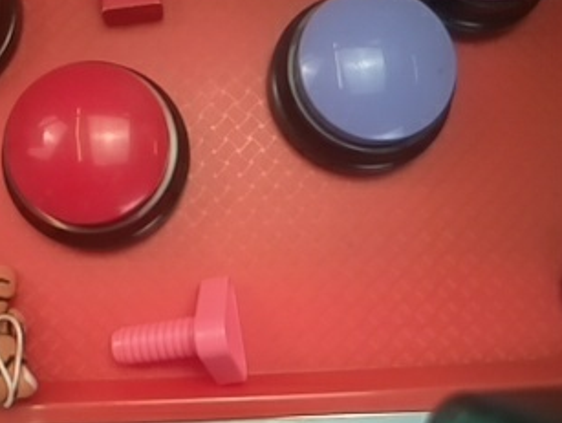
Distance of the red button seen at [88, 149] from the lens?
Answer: 26.1 centimetres
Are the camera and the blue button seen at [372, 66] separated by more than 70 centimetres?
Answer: no
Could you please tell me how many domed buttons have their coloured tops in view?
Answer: Two domed buttons have their coloured tops in view.
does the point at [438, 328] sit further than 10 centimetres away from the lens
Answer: yes
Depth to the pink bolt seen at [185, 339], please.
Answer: 26.5 centimetres
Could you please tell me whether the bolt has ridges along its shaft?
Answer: Yes, it does.
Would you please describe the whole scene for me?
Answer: A red button and a blue button, both domed with black bases, sit on a red textured surface with a raised edge along the bottom. A pink plastic bolt lies near that edge, and a small red block is partly visible at the top. Something tan with a white cord or strap is partly in view at the lower left, and a dark, blurry shape is at the bottom right.
